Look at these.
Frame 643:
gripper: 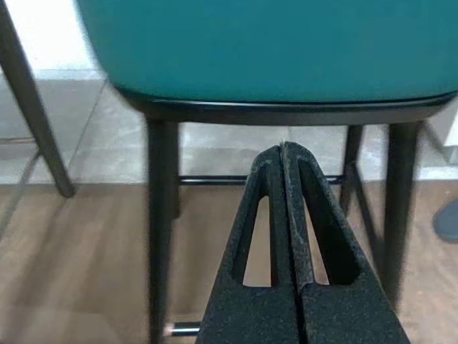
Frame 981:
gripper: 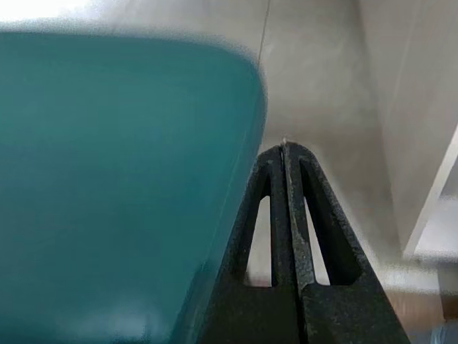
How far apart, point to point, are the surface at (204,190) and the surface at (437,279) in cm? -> 81.6 cm
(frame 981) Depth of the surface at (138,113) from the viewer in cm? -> 31.4 cm
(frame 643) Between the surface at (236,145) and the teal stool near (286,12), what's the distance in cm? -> 94.7 cm
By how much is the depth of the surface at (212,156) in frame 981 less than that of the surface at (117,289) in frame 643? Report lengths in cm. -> 60.6 cm
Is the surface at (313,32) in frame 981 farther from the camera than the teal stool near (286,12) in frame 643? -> yes
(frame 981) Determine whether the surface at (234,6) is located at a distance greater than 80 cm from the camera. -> yes
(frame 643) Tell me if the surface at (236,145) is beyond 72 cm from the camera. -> yes
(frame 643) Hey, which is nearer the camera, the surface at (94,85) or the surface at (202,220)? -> the surface at (202,220)
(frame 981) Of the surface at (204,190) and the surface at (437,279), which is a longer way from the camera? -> the surface at (437,279)
